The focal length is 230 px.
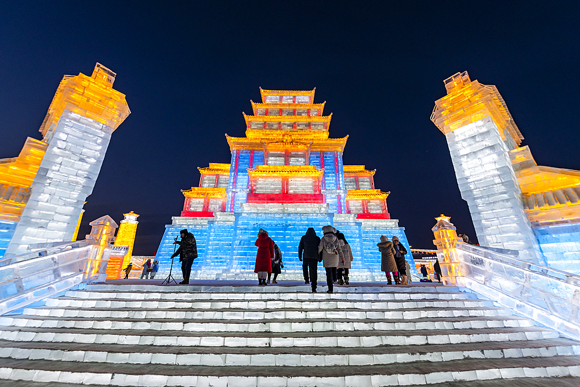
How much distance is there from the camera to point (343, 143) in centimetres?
2300

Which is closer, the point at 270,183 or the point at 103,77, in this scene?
the point at 103,77

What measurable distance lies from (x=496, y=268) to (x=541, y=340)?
1.92 m

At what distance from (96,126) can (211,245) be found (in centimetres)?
916

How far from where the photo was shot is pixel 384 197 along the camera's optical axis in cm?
2533

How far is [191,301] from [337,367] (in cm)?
349

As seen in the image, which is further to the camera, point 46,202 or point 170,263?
point 170,263

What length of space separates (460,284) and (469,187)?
14.5 feet

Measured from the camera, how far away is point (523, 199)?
8.75 meters

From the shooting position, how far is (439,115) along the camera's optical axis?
1062 centimetres

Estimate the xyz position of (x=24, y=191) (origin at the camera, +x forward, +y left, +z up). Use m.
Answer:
(8.09, 9.42, 0.08)

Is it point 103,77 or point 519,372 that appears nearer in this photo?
point 519,372

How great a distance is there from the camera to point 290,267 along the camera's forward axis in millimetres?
13836

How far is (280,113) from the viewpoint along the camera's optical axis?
82.9 feet

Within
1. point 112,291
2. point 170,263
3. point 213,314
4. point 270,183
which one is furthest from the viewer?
point 270,183

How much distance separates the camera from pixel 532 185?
8.82 metres

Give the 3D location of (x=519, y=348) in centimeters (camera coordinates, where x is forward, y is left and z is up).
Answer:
(384, -387, -260)

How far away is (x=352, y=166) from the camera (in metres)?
27.3

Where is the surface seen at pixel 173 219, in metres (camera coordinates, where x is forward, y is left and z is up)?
(17.88, 9.11, -2.04)

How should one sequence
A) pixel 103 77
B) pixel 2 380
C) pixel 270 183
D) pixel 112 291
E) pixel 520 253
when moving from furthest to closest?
pixel 270 183 > pixel 103 77 > pixel 520 253 > pixel 112 291 > pixel 2 380

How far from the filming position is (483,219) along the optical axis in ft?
29.2

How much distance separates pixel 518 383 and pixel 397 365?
1568mm

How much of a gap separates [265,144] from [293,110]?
6.63 m
